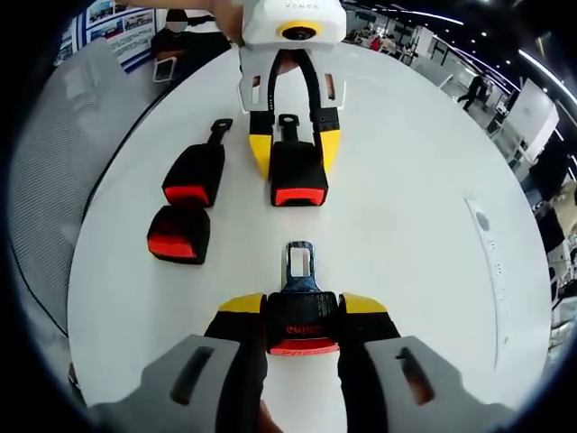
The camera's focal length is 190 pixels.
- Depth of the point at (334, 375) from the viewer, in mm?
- approximately 108 millimeters
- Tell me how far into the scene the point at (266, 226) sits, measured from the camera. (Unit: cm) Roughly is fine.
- approximately 17 centimeters
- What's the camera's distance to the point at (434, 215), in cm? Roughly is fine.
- approximately 20 centimeters
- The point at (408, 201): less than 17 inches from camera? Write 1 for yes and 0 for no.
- 1
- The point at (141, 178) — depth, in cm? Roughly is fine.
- approximately 18 centimeters
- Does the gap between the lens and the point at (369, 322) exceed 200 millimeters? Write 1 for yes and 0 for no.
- 0
